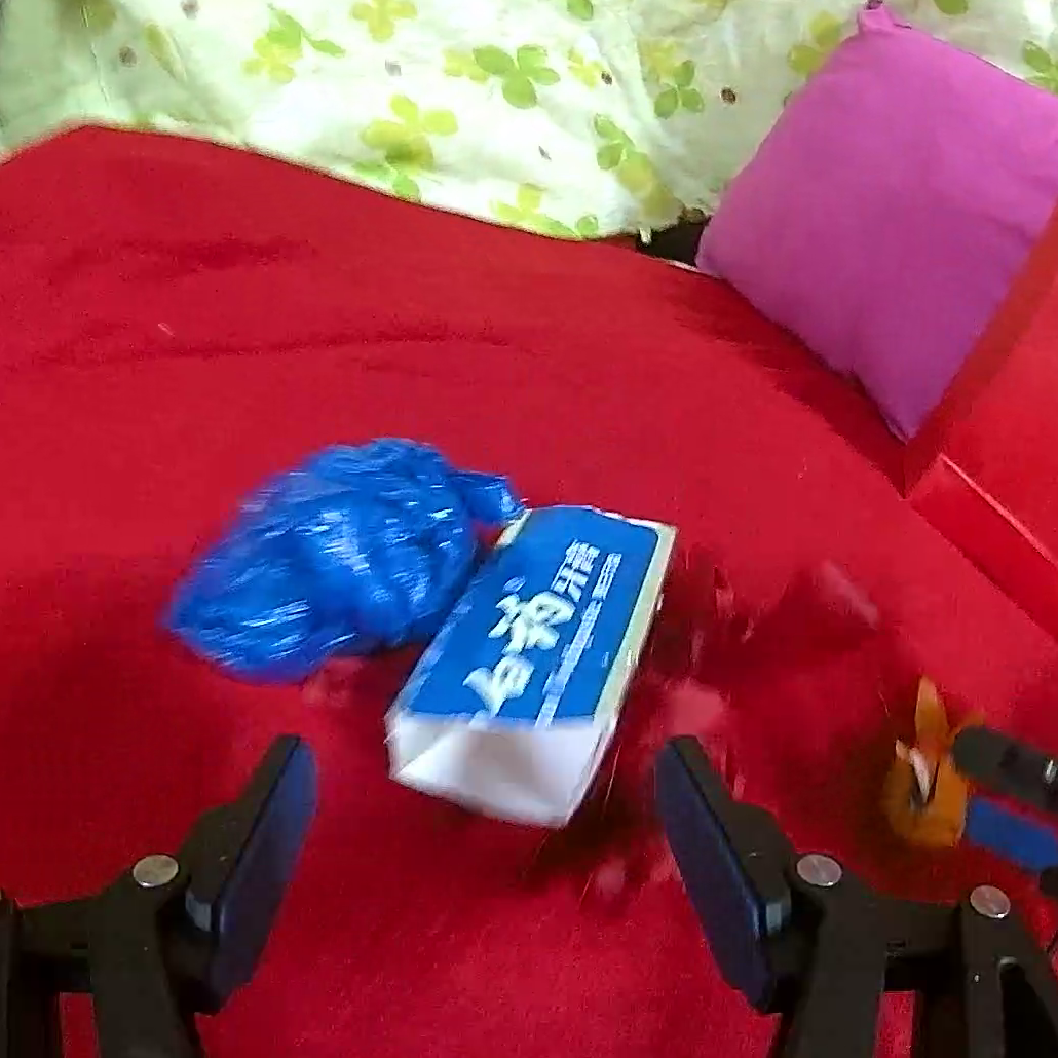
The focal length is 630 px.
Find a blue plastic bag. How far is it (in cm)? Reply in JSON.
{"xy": [354, 553], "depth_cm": 17.1}
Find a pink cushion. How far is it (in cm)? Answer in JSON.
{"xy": [879, 224], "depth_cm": 35.3}
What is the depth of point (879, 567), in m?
0.291
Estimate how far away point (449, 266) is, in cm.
41.4
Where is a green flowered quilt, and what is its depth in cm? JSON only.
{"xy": [560, 57], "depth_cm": 55.1}
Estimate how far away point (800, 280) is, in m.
0.440
